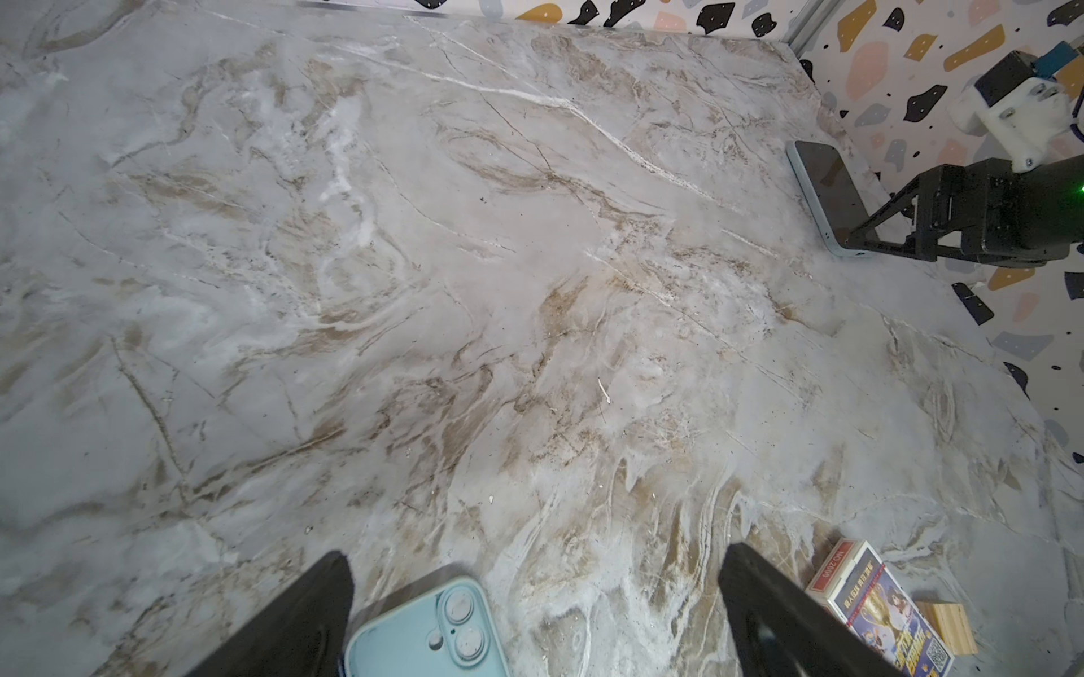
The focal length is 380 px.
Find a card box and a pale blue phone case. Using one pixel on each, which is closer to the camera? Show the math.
Card box: pixel (868, 605), depth ≈ 26.1 cm
Pale blue phone case: pixel (405, 638), depth ≈ 20.7 cm
Compare the depths: 20.7 < 26.1
Closer to the camera: pale blue phone case
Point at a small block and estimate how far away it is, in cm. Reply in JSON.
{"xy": [947, 627], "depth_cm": 27.8}
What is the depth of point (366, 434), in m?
0.238
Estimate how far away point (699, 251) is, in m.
0.368
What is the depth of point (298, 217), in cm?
27.7
